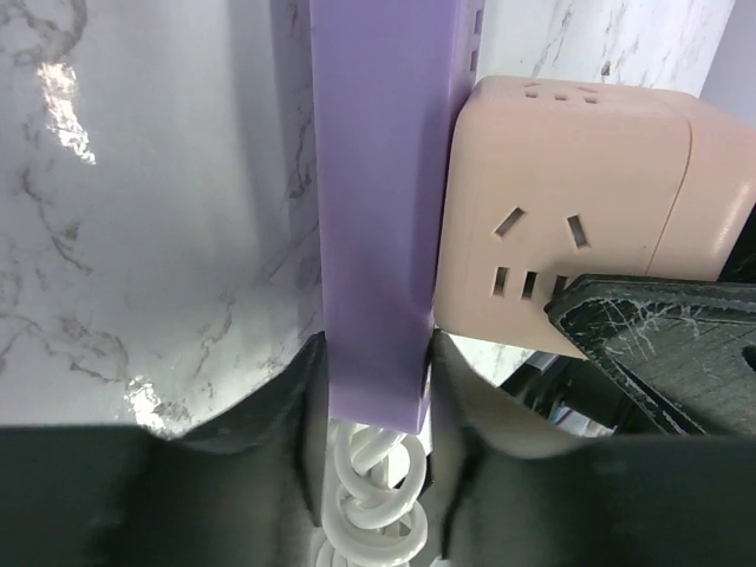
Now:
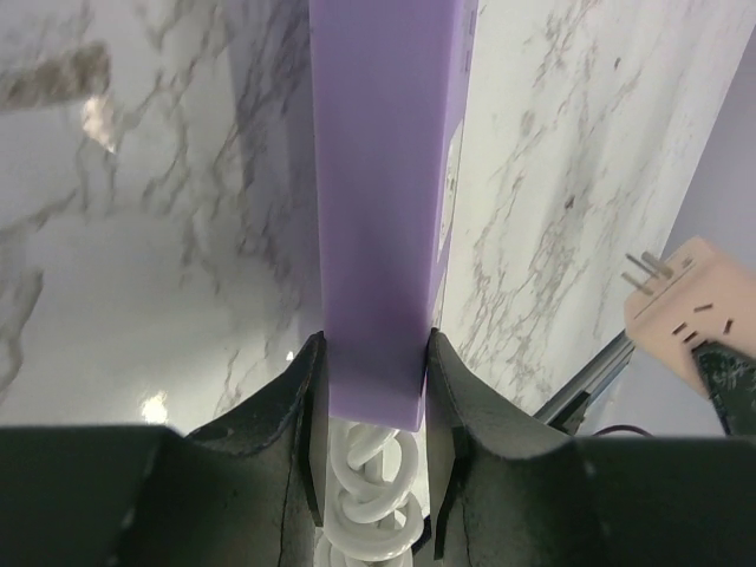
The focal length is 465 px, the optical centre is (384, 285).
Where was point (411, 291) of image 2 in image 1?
moved
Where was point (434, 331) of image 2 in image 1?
on the gripper
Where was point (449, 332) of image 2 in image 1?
hidden
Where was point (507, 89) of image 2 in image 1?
out of view
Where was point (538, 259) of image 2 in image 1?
hidden
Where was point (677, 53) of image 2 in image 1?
out of view
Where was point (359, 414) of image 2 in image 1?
moved
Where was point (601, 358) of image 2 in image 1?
hidden
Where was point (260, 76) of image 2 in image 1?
out of view
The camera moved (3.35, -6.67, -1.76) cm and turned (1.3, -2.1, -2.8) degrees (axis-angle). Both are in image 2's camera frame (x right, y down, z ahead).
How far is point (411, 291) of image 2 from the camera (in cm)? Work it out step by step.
Match in image 1: it moved, so can't triangulate
Estimated depth ≈ 12.2 cm
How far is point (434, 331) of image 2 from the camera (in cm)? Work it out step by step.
Match in image 1: it moves with the camera, so can't triangulate
Estimated depth ≈ 14.1 cm
